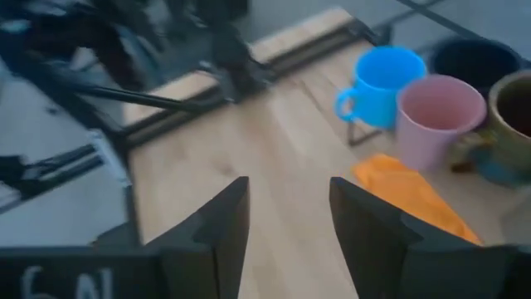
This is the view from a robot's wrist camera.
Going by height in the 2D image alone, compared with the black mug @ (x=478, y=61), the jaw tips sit lower.
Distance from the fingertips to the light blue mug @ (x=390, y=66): 36 cm.
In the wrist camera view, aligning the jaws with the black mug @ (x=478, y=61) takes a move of 28 cm to the right and 4 cm up.
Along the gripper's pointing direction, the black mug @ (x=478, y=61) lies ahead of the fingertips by 28 cm.
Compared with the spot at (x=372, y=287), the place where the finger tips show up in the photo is higher.
